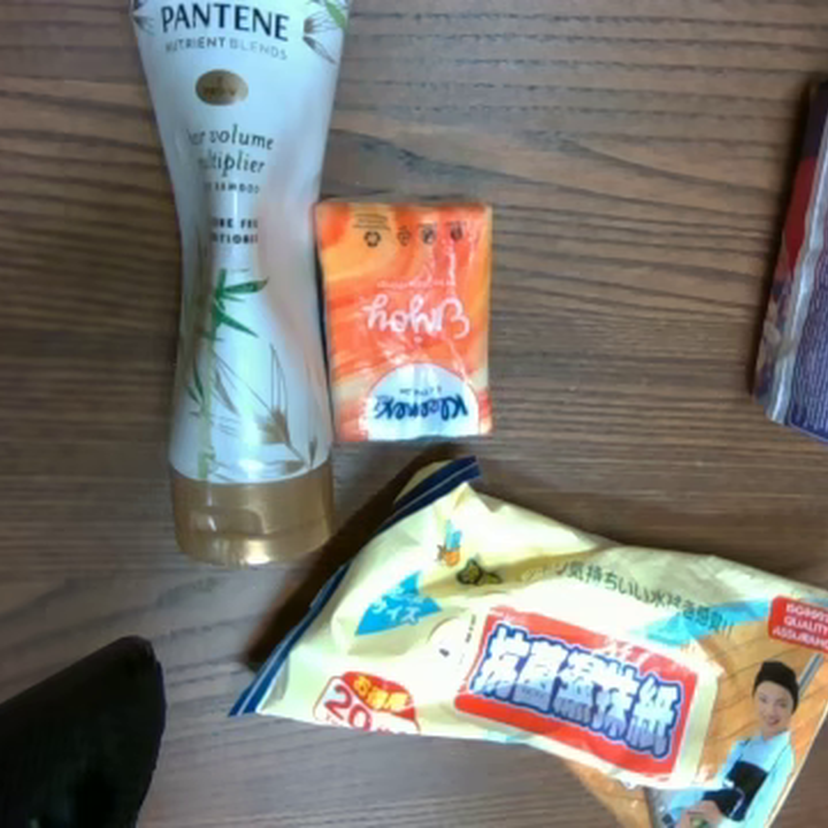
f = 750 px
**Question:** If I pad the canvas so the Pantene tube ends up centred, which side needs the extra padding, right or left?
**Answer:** Left

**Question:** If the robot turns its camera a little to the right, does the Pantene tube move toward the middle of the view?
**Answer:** No

